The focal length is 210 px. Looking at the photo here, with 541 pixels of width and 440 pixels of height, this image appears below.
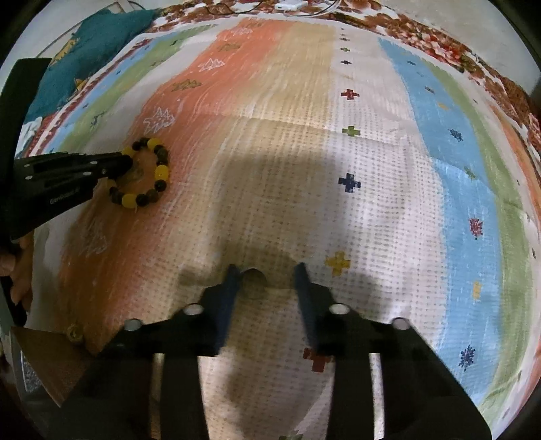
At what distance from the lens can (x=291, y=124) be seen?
0.540ft

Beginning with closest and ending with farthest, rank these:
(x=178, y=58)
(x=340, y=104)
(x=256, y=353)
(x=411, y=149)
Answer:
(x=256, y=353) → (x=411, y=149) → (x=340, y=104) → (x=178, y=58)

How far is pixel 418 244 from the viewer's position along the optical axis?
119mm

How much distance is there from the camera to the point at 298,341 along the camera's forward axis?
102mm

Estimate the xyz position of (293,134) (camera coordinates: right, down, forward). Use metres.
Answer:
(0.020, -0.072, 0.160)

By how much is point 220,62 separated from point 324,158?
227 millimetres

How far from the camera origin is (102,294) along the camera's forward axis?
0.369 ft

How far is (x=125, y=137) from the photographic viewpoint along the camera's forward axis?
0.573ft

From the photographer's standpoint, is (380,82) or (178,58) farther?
(178,58)

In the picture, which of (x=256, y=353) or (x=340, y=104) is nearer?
(x=256, y=353)

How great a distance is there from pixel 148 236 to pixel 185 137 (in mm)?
94

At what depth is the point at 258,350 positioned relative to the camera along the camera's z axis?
10.0 cm

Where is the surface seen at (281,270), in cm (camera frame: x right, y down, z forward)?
(0.7, 2.9, 11.9)

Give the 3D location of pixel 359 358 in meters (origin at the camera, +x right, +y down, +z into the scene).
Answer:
(0.029, 0.045, 0.053)

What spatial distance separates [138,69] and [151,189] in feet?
1.090

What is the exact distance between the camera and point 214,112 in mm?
177

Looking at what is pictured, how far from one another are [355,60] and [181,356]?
0.374 meters

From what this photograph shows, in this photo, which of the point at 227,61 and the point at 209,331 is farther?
the point at 227,61

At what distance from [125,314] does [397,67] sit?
0.467m

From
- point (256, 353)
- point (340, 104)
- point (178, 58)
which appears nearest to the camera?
point (256, 353)

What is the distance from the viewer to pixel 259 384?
0.091 metres

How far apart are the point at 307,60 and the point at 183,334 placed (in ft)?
1.057

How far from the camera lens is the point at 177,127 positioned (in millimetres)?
173
